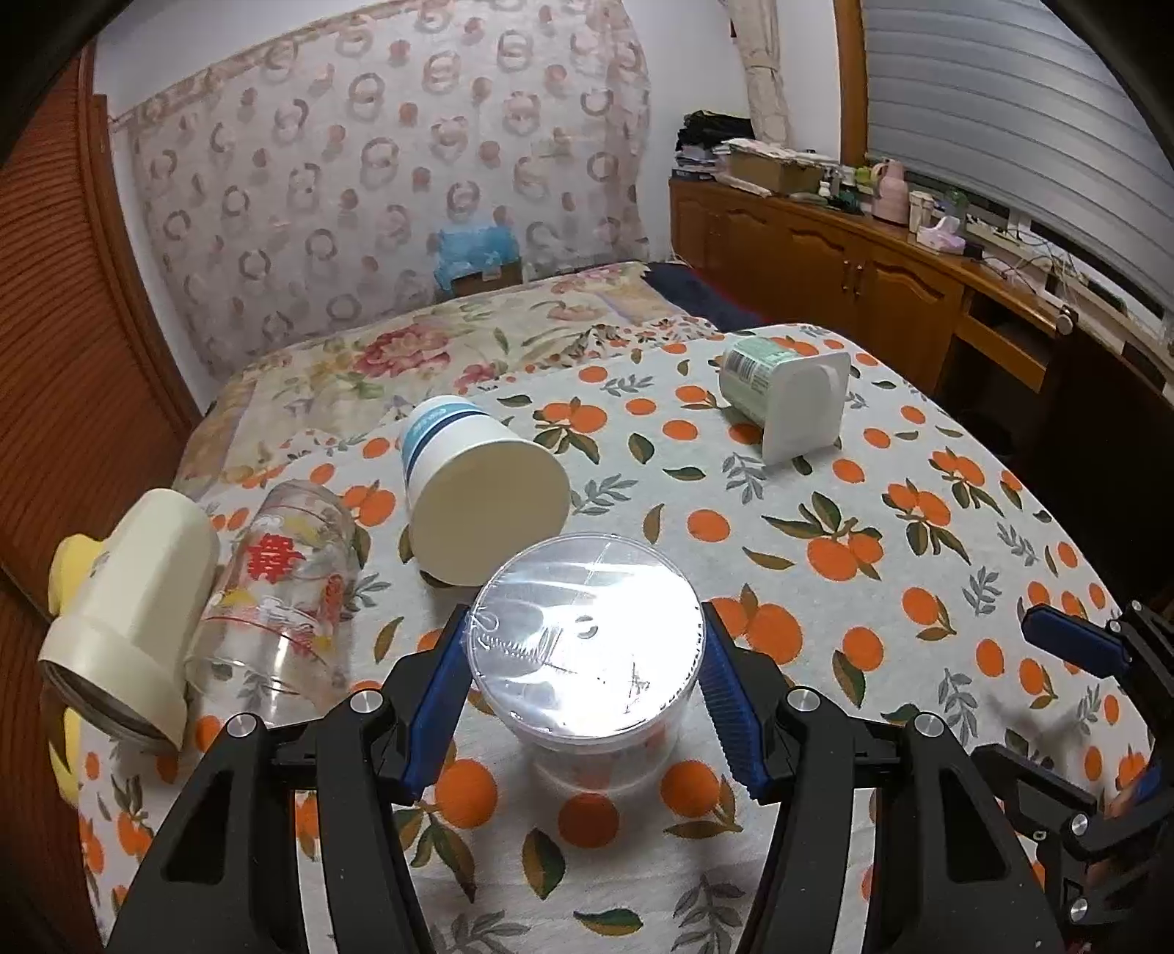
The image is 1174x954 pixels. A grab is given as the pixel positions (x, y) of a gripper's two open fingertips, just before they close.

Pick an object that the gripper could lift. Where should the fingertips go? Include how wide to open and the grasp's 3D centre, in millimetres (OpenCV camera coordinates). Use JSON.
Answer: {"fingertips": [[748, 417], [853, 395]], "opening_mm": 80, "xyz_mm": [123, -52, 229]}

